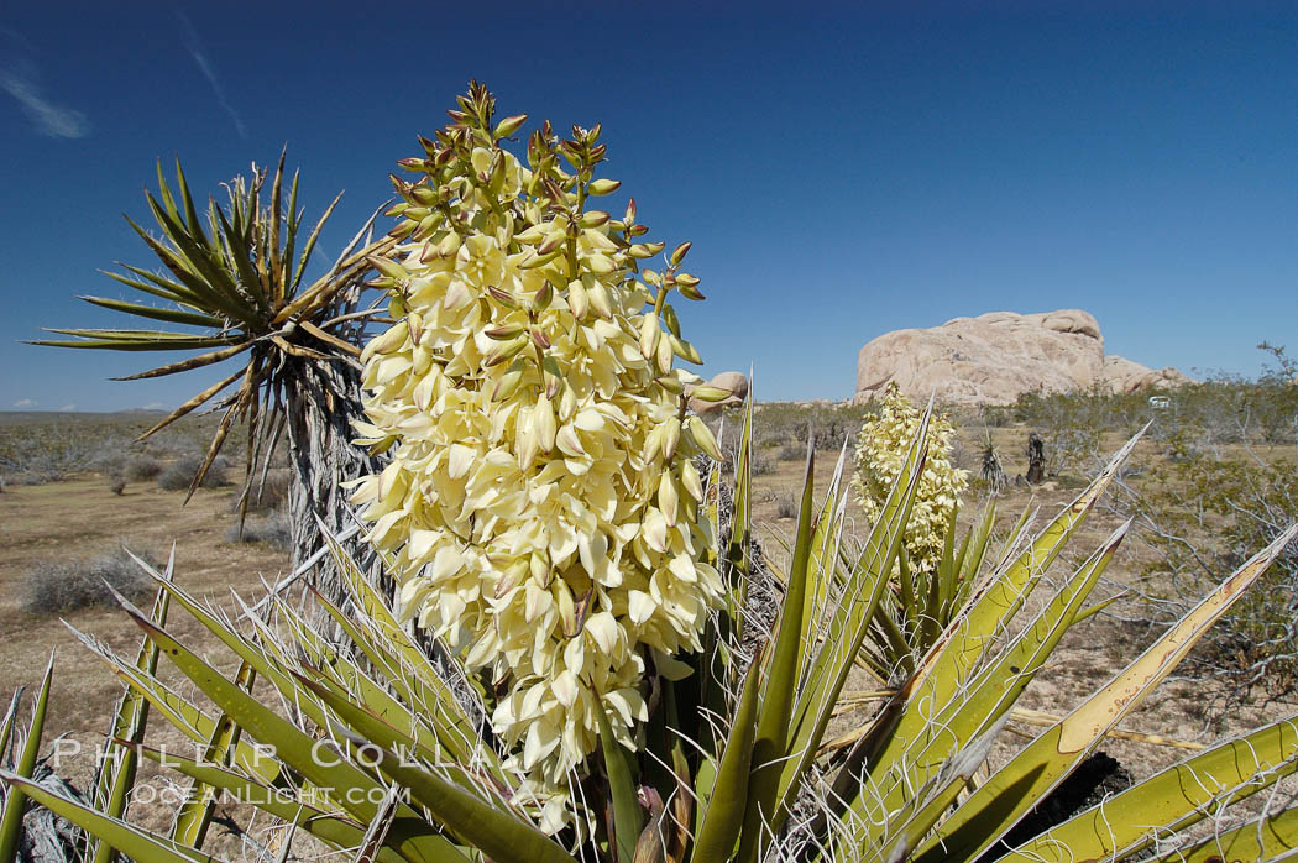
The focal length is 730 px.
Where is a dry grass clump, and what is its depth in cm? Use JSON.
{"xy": [82, 582], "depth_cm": 429.0}
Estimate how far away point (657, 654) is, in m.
1.128
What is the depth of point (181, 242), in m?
1.894
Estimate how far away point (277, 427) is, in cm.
214.6
